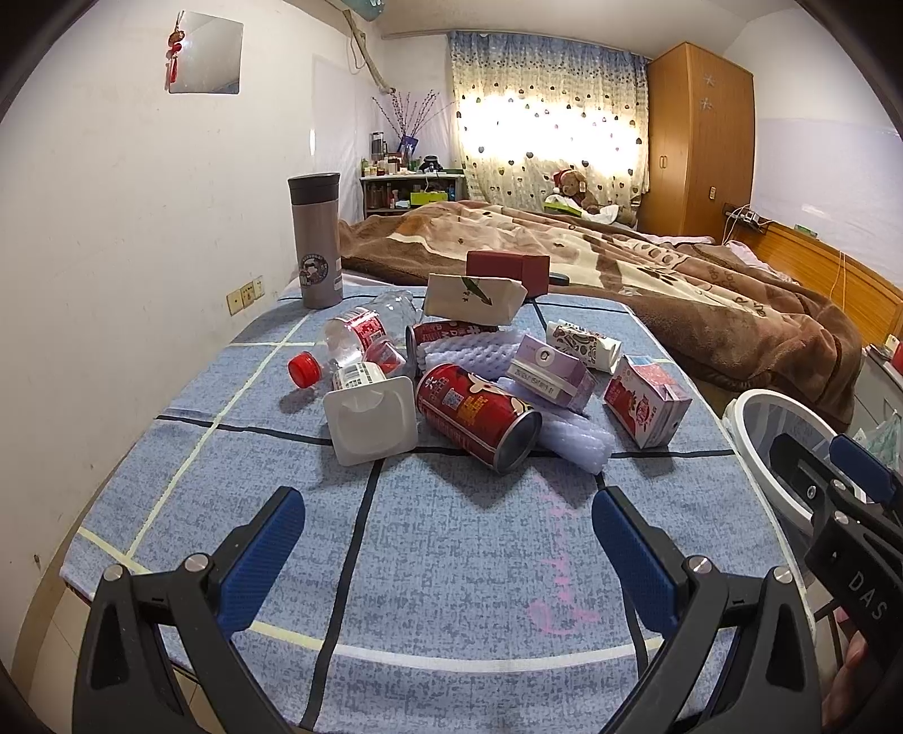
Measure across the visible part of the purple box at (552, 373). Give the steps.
Actual size ≈ 3.5 cm
Opposite edges: (542, 396), (563, 353)
Apparent size = √((563 − 542)² + (396 − 353)²) = 48 px
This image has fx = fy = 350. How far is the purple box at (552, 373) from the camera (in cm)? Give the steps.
Distance from the camera = focal length × actual size ÷ apparent size = 350 × 3.5 ÷ 48 = 25.5 cm
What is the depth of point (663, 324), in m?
0.623
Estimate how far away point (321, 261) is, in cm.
44.4
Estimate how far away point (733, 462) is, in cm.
23.1
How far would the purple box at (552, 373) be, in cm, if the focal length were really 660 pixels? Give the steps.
Distance from the camera = focal length × actual size ÷ apparent size = 660 × 3.5 ÷ 48 = 48.1 cm
